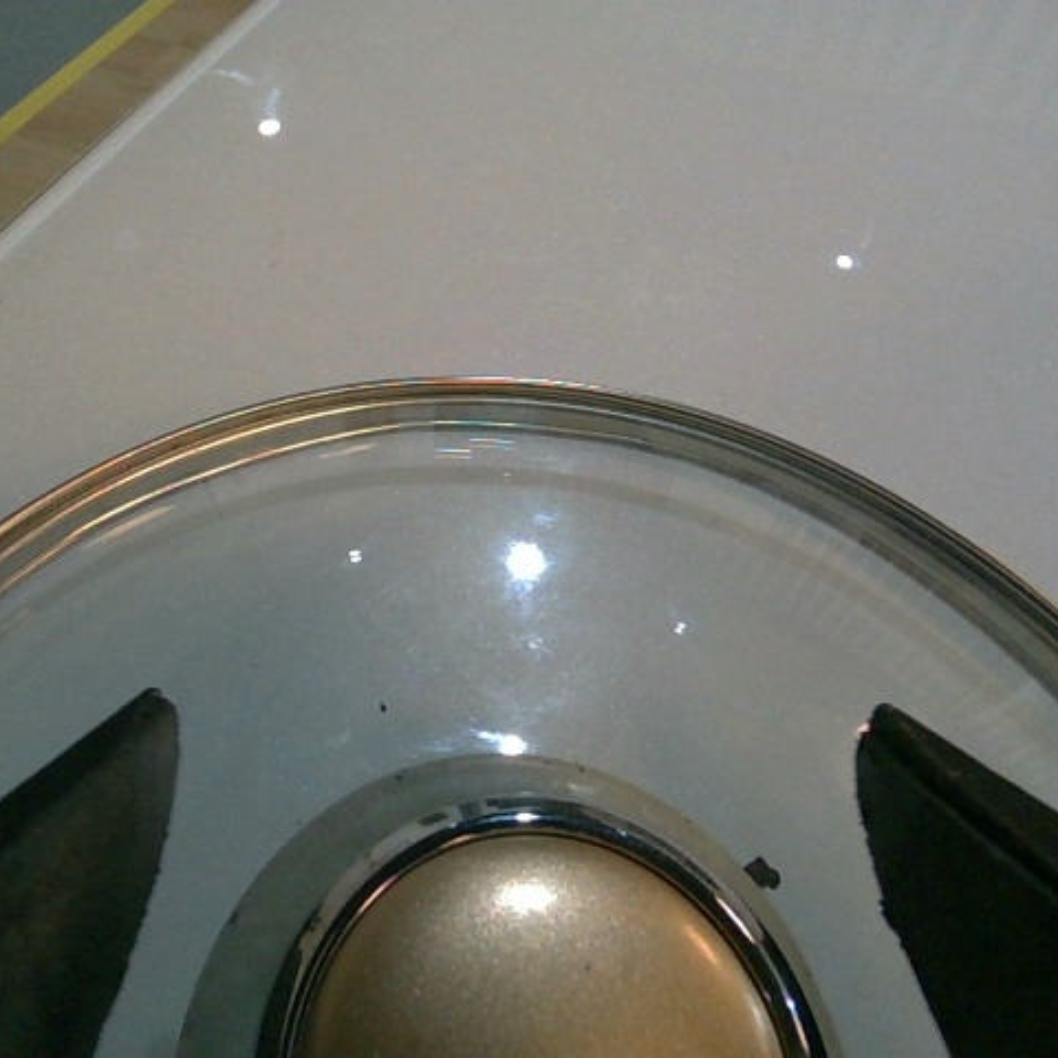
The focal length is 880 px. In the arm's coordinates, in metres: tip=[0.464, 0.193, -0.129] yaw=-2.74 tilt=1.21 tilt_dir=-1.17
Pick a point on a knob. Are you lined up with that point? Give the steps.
Knob: at (547, 970)
Going straight down, the gripper lands at: (479, 878)
Offset right in the picture ≈ 0.003 m
Offset up in the picture ≈ -0.027 m
Picture right, in the arm's axes = (cos(yaw), sin(yaw)) = (cos(-2.74), sin(-2.74)) = (-0.920, -0.391)
Picture up, in the arm's axes = (-sin(yaw), cos(yaw)) = (0.391, -0.920)
Move = offset right · picture right + offset up · picture up = 0.003 · (-0.920, -0.391) + (-0.027) · (0.391, -0.920) = (-0.013, 0.024) m
New position = tip + move = (0.464, 0.193) + (-0.013, 0.024) = (0.451, 0.217) m
Length of the move = √((-0.013)² + 0.024²) = 0.027 m
Lined up (within 0.02 m)? 0.027 ≥ 0.02, so no
